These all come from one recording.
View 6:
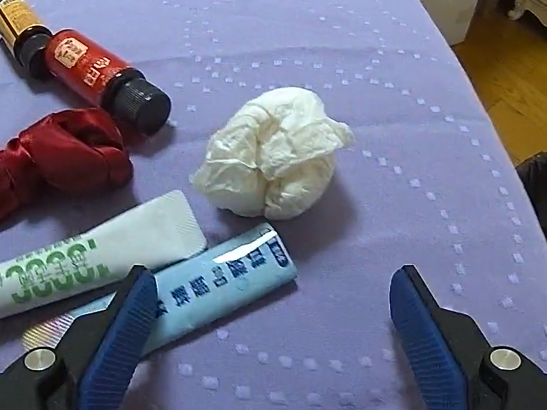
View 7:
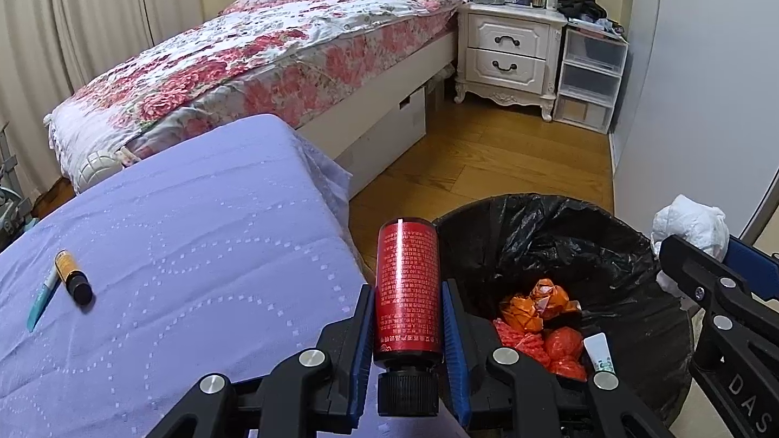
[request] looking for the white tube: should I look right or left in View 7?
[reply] right
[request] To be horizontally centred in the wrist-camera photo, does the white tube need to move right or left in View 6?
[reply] right
